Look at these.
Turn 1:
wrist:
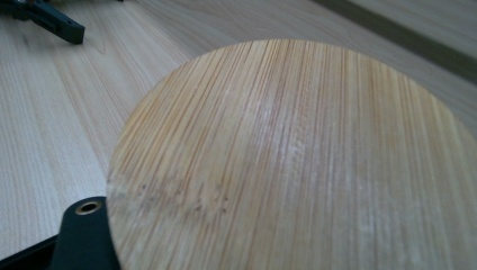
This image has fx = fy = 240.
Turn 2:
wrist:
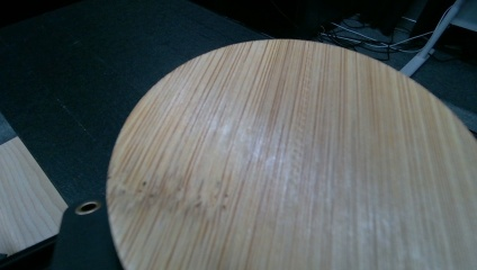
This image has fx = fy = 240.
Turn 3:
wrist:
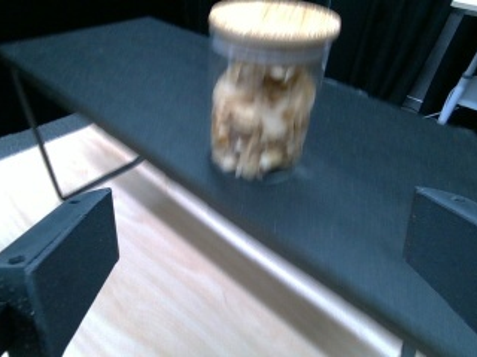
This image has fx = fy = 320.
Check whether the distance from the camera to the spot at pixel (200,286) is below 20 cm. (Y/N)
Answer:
N
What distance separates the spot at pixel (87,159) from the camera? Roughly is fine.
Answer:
Approximately 52 cm
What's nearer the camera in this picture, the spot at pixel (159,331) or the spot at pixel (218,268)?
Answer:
The spot at pixel (159,331)
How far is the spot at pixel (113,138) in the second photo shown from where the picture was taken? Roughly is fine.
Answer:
Approximately 43 cm
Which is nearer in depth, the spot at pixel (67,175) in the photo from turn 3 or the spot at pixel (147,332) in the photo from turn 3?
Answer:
The spot at pixel (147,332) in the photo from turn 3
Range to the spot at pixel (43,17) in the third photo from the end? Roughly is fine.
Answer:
Approximately 25 cm
